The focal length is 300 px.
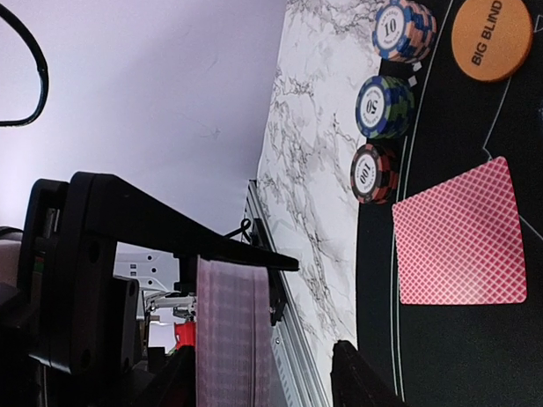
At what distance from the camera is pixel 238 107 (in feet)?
1.83

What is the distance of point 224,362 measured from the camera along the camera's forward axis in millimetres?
61

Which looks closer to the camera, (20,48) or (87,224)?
(87,224)

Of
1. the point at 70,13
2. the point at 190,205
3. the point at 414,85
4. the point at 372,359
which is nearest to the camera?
the point at 414,85

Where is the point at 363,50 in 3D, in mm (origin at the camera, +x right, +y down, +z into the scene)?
(76, -124, 219)

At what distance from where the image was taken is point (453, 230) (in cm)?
13.4

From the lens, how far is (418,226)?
0.16 meters

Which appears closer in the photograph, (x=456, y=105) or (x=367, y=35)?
(x=456, y=105)

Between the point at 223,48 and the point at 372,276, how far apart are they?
453 millimetres

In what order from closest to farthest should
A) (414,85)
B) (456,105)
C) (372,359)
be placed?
(456,105)
(414,85)
(372,359)

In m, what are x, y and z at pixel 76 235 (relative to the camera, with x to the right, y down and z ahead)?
(-0.062, 0.010, 0.083)

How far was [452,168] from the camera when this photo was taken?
0.14 meters

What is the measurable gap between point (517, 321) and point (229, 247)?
4.87 inches

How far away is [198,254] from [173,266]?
33.3cm

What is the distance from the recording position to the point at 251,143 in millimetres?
611

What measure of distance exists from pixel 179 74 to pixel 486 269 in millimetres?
535

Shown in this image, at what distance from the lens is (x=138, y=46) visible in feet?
1.47

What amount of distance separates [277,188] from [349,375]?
1.253 ft

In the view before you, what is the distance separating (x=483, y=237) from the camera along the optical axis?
0.12 meters

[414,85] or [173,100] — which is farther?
[173,100]

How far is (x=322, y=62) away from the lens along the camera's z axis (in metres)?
0.30

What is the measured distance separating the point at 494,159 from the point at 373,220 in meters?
0.11

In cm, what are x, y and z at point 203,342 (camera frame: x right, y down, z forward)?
(-1.5, 3.1, 6.2)
